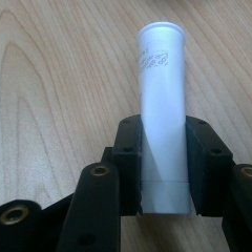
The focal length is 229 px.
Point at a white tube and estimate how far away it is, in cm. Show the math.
Position in the image: (161, 94)
Endpoints: (141, 118), (185, 118)
Span in the image = 185 - 141 = 44 px
Real span ≈ 1.9 cm
Depth = focal length · real span / span in the image = 229 · 1.9 / 44 = 9.9 cm
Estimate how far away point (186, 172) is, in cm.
8.9
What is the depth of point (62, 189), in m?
0.103
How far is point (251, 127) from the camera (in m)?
0.121
